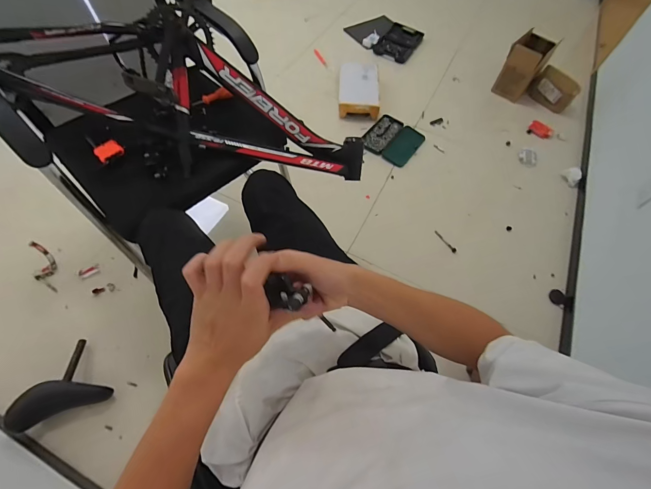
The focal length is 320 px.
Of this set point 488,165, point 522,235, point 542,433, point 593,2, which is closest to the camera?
point 542,433

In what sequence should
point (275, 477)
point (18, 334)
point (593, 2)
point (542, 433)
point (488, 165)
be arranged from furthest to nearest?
1. point (593, 2)
2. point (488, 165)
3. point (18, 334)
4. point (275, 477)
5. point (542, 433)

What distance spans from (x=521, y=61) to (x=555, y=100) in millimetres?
260

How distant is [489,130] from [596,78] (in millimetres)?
715

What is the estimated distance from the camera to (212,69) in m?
0.744

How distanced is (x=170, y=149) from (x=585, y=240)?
4.568 ft

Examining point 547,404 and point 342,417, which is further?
point 342,417

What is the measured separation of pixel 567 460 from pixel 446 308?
0.181 m

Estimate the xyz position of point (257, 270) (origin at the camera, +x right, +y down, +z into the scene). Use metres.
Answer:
(-0.060, 0.023, 0.284)

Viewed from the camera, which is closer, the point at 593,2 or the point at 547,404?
the point at 547,404

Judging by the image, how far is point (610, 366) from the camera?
2.135 ft

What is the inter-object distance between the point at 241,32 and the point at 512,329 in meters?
1.199

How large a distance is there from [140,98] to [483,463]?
40.48 inches

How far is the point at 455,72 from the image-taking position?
1659 mm

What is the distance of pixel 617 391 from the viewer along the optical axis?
239 millimetres

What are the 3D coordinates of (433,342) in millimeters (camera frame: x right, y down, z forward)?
(139, 125, 401)

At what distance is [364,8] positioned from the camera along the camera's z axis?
78.43 inches

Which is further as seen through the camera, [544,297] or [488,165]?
[488,165]

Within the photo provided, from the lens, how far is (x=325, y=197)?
1297 mm

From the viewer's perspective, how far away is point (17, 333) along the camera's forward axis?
1019 millimetres

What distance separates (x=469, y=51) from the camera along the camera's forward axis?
178.8 cm

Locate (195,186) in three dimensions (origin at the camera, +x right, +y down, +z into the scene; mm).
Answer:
(-324, -147, 803)

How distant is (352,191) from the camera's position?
1292mm
